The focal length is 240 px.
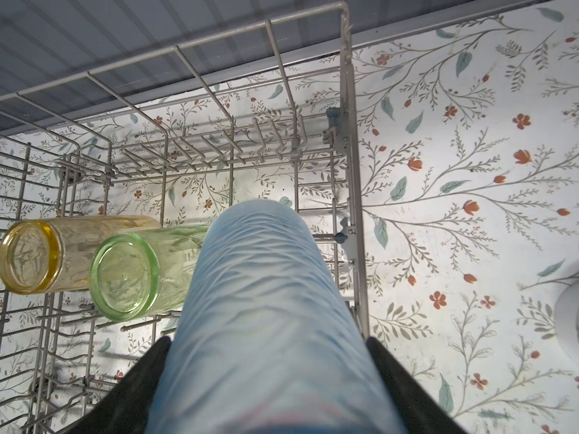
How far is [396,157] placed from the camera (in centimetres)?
32.0

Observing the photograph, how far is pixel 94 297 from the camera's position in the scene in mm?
170

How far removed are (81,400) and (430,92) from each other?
64.9cm

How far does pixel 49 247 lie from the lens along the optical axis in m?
0.187

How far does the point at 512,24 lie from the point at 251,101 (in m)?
0.340

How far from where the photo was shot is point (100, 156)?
42.5 centimetres

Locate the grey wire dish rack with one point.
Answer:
[355, 188]

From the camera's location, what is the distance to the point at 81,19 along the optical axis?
312 mm

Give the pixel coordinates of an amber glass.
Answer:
(32, 255)

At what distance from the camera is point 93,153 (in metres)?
0.430

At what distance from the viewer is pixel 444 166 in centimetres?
30.8

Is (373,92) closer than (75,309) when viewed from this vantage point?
Yes

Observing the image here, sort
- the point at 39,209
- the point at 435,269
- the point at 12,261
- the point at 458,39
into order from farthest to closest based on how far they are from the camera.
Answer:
the point at 39,209
the point at 458,39
the point at 435,269
the point at 12,261

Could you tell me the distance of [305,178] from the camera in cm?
34.1

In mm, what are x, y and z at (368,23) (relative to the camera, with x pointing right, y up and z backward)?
(115, 268, -364)

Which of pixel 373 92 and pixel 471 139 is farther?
pixel 373 92

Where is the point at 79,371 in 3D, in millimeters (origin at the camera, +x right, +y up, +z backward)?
(-337, -233, -367)

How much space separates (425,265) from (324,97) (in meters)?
0.245

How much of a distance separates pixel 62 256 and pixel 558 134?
19.94 inches
